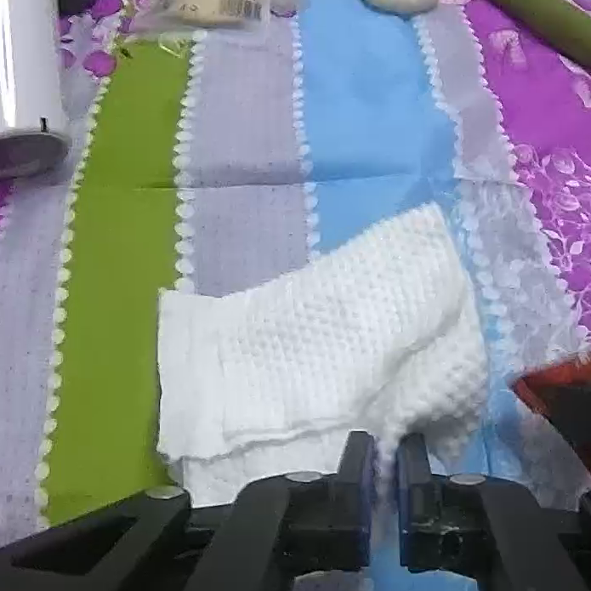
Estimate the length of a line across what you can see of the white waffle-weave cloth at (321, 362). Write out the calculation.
Real span ≈ 10.1 cm
Edge pixels: (159, 418), (477, 310)
Span in pixels = √((477 − 159)² + (418 − 310)²) = 336 px
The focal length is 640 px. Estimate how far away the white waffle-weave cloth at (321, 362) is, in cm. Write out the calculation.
Depth = focal length × real span / span in pixels = 640 × 10.1 / 336 = 19.2 cm
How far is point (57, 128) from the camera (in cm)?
23.2
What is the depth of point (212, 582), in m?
0.069
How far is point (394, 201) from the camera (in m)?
0.282
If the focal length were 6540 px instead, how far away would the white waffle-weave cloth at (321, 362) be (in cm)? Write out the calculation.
Depth = focal length × real span / span in pixels = 6540 × 10.1 / 336 = 196.6 cm
